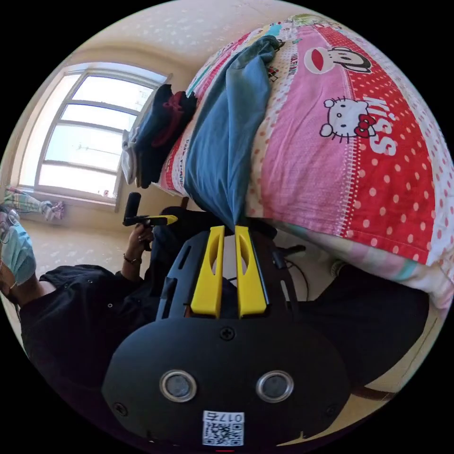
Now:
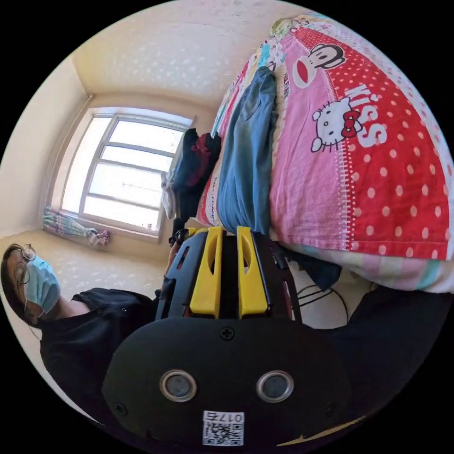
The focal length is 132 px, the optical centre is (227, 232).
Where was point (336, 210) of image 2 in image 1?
[338, 198]
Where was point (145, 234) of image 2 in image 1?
[102, 203]
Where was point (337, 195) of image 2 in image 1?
[341, 184]
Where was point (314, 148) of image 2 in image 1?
[323, 133]
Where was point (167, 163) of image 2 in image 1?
[130, 121]
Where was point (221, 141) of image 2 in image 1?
[196, 102]
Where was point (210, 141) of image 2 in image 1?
[185, 100]
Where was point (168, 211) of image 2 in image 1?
[128, 175]
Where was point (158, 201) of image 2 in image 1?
[117, 164]
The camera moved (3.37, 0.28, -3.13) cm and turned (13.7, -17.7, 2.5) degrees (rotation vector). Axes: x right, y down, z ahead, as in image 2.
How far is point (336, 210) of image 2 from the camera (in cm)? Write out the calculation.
In image 1: (338, 198)
Lens distortion: too large to triangulate
Estimated depth ~ 10.5 cm
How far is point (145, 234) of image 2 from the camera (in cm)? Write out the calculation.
In image 1: (102, 203)
Lens distortion: too large to triangulate
Estimated depth ~ 159.6 cm
